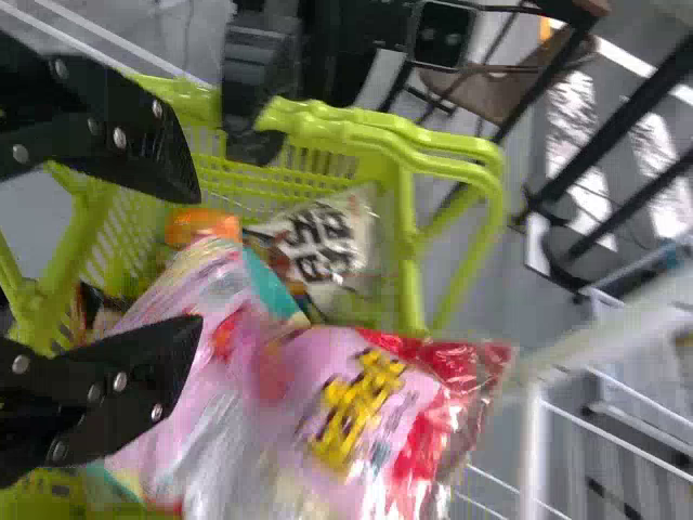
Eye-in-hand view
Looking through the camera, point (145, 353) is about fourteen centimetres away.
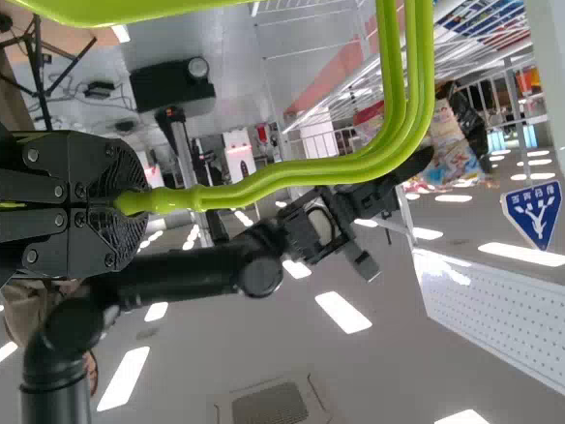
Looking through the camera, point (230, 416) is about two hundred eighty-three centimetres away.
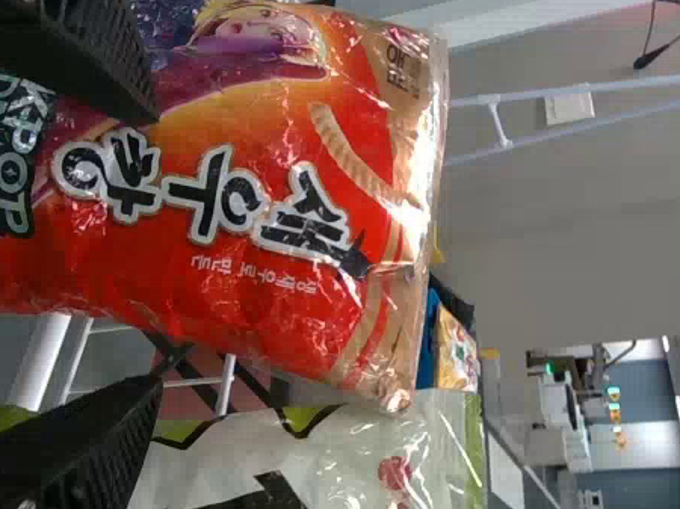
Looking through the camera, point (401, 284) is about nineteen centimetres away.
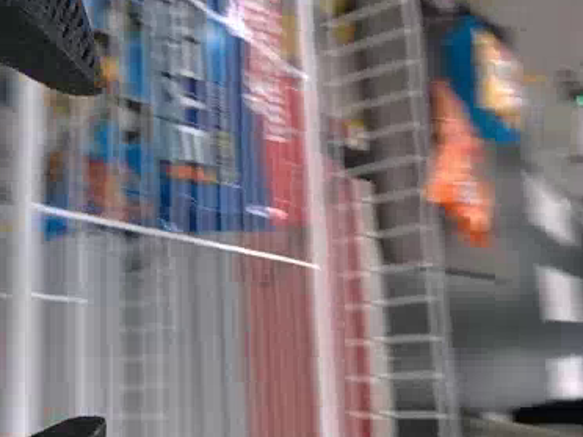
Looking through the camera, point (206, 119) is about forty-eight centimetres away.
